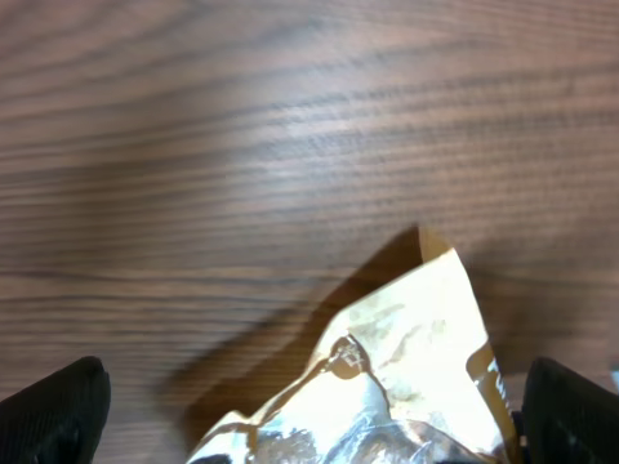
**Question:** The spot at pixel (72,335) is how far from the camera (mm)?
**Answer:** 198 millimetres.

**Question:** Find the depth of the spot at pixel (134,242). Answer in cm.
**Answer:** 20 centimetres.

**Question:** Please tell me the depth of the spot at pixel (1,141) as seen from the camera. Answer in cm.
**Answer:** 18 centimetres.

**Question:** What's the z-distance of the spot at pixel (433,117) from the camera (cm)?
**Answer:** 21 centimetres.

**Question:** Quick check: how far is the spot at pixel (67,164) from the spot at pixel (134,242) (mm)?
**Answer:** 45 millimetres.

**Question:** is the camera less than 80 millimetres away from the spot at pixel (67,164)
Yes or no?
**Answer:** No.

